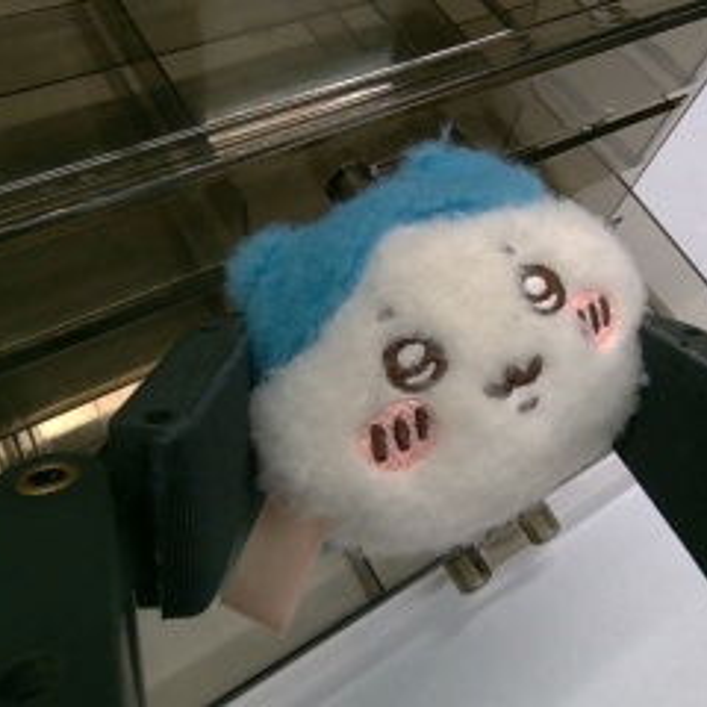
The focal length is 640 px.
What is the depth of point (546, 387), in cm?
8.7
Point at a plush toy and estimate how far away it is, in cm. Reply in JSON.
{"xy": [440, 307], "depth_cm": 8.4}
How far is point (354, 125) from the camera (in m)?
0.12
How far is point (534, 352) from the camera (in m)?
0.09
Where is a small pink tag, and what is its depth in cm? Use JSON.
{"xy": [263, 590], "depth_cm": 9.0}
